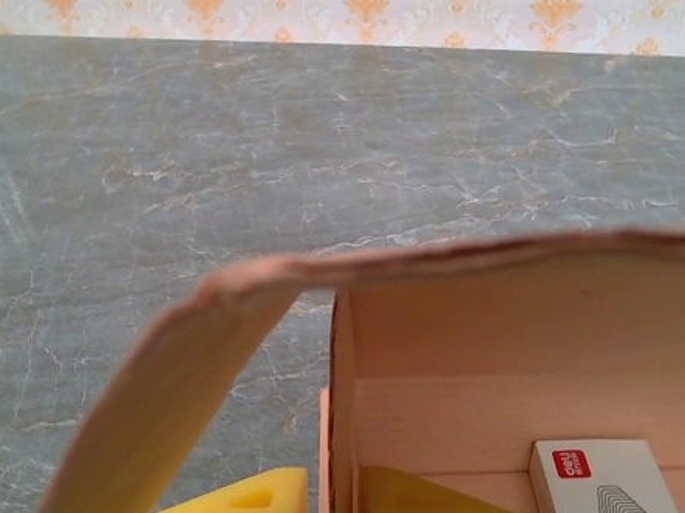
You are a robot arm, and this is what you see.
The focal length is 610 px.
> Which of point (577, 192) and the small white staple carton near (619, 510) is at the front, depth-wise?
the small white staple carton near (619, 510)
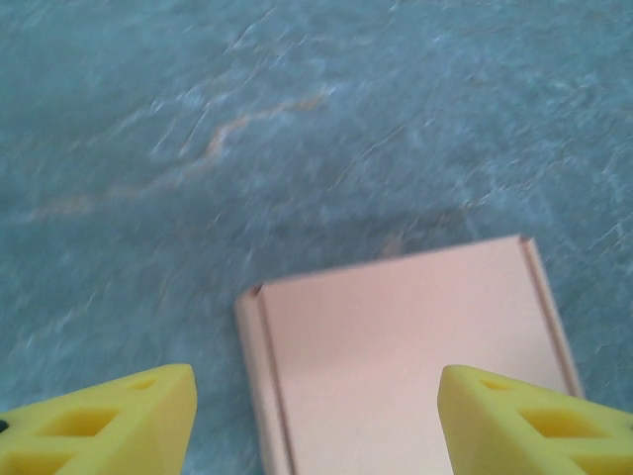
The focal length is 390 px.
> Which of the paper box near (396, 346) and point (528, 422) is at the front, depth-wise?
point (528, 422)
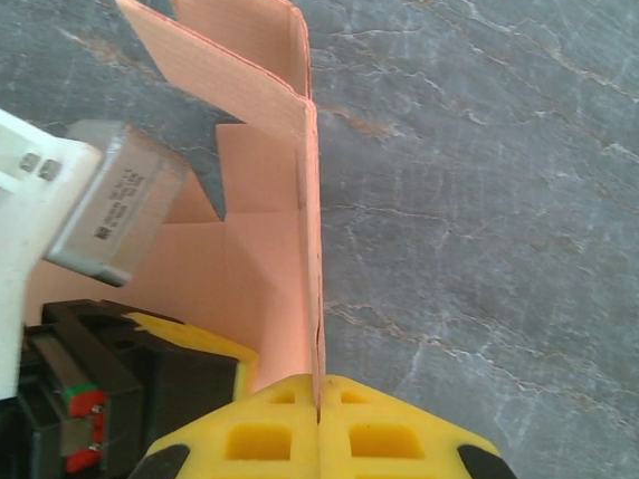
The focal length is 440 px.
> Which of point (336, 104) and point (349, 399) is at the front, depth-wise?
point (349, 399)
